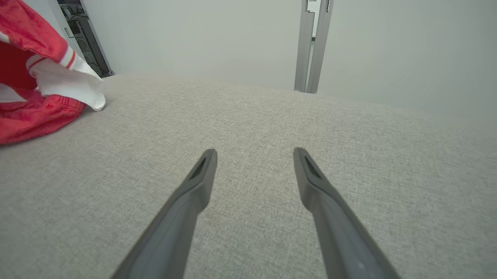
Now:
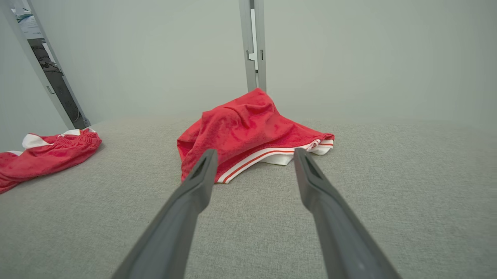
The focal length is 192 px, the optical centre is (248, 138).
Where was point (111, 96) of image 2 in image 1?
[135, 47]
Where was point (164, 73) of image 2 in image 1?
[194, 23]
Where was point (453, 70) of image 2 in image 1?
out of view
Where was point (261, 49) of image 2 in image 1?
out of view
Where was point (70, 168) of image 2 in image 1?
[36, 139]
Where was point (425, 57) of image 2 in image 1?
out of view
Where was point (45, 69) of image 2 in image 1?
[68, 9]
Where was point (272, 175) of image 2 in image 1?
hidden
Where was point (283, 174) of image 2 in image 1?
[383, 247]
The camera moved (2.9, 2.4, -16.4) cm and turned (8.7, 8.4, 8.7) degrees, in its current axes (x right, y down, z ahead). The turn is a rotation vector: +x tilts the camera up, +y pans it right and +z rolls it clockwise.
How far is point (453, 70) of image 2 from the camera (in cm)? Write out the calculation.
In image 1: out of view, so can't triangulate
Depth by eye ≈ 61.2 cm
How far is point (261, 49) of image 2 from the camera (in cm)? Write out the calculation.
In image 1: out of view, so can't triangulate
Depth by eye ≈ 72.1 cm
